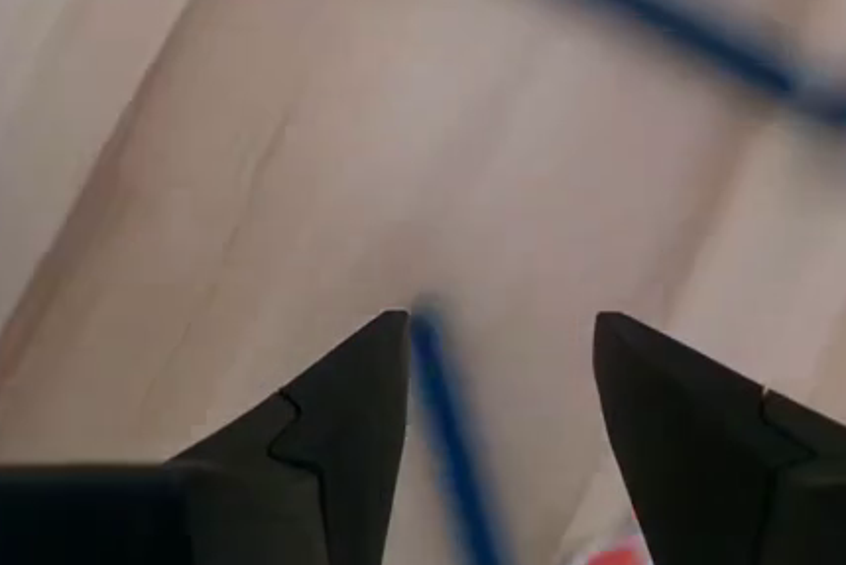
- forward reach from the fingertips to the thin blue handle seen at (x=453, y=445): 0.031m.
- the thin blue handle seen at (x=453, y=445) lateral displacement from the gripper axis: 0.009m to the left.
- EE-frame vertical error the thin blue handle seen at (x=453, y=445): 0.045m down.
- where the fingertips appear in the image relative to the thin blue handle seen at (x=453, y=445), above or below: Above.
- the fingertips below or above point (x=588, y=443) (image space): Above.
